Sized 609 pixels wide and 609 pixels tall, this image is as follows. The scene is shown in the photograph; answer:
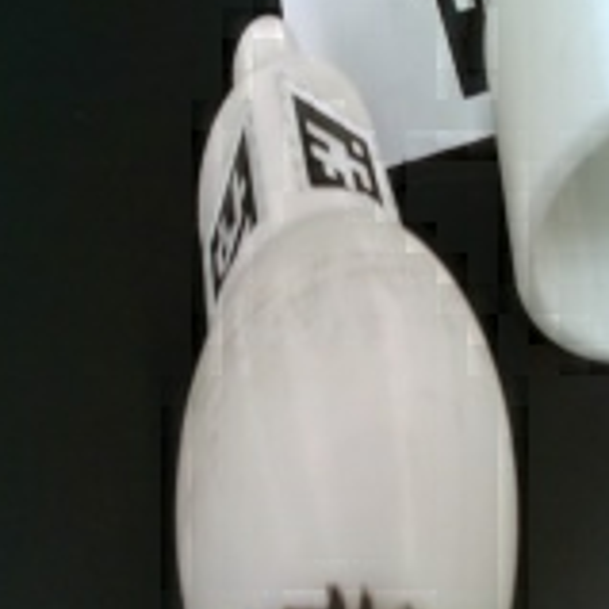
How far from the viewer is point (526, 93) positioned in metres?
0.13

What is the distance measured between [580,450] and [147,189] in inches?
5.01

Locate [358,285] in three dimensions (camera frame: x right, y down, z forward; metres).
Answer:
(0.009, -0.002, 0.103)

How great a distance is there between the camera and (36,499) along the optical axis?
150mm

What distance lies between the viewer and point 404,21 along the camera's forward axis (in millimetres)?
205

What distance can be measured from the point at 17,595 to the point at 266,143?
83 millimetres

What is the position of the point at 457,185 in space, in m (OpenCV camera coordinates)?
(0.045, -0.020, 0.177)

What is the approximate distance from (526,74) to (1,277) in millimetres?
144

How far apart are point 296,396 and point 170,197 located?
0.322 feet

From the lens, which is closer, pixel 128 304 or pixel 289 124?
pixel 289 124

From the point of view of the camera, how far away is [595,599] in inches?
5.17

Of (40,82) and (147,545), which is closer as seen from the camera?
(147,545)

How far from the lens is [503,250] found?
0.548 feet

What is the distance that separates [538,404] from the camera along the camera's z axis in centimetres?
14.9

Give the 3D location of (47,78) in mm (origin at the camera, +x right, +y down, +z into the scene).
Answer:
(-86, -43, 208)

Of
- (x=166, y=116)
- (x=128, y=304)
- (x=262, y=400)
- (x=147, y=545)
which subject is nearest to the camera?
(x=262, y=400)

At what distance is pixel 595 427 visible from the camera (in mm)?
146

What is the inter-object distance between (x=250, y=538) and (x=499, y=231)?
0.10m

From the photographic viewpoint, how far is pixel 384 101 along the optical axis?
0.630ft

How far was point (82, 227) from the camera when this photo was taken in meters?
0.18

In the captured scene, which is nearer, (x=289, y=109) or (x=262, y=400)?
(x=262, y=400)

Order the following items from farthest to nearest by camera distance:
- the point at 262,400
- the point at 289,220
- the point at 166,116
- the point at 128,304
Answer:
the point at 166,116 > the point at 128,304 > the point at 289,220 > the point at 262,400

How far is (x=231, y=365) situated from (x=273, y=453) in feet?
0.05
